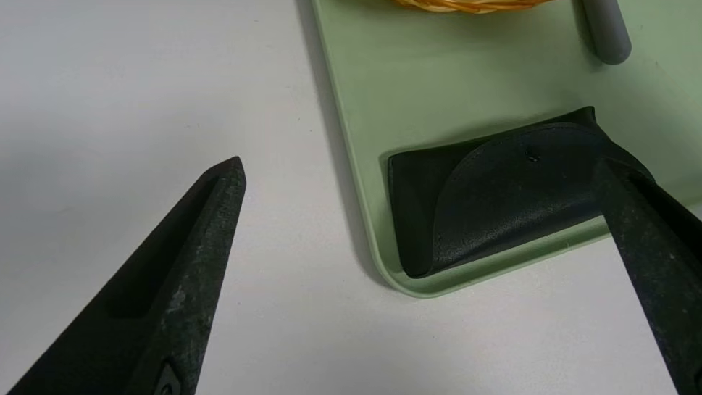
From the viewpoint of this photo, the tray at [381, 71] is 28.4 cm away.
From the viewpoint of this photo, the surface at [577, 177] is 27.5 cm away.
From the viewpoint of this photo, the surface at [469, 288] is 29.4 cm away.
